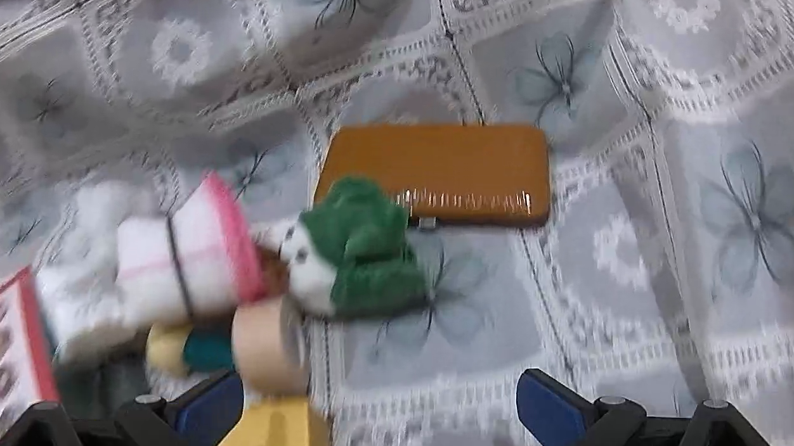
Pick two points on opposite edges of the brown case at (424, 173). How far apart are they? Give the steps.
Actual span ~ 15.1 cm
Edges: (321, 173), (549, 174)
Span in the image = sqrt((549 - 321)**2 + (174 - 173)**2) = 228 px
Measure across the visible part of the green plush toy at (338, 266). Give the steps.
Actual span ~ 6.7 cm
Edges: (291, 294), (406, 226)
Span in the image = sqrt((406 - 291)**2 + (294 - 226)**2) = 134 px
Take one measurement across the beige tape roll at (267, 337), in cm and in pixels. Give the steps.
Actual span ~ 4.6 cm
Edges: (260, 301), (277, 394)
Span in the image = sqrt((277 - 260)**2 + (394 - 301)**2) = 95 px
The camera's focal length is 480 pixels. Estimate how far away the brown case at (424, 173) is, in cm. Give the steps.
Depth = focal length * actual span / span in the image = 480 * 15.1 / 228 = 31.8 cm
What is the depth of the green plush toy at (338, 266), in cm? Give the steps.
Depth = focal length * actual span / span in the image = 480 * 6.7 / 134 = 24.0 cm
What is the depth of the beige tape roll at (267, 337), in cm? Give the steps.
Depth = focal length * actual span / span in the image = 480 * 4.6 / 95 = 23.2 cm
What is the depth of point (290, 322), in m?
0.23
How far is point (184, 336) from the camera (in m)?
0.24
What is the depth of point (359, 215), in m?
0.24
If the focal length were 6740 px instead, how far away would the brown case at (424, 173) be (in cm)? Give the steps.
Depth = focal length * actual span / span in the image = 6740 * 15.1 / 228 = 446.4 cm
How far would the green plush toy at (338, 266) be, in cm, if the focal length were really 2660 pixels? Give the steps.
Depth = focal length * actual span / span in the image = 2660 * 6.7 / 134 = 133.0 cm
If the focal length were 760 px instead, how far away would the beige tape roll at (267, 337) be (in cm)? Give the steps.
Depth = focal length * actual span / span in the image = 760 * 4.6 / 95 = 36.8 cm
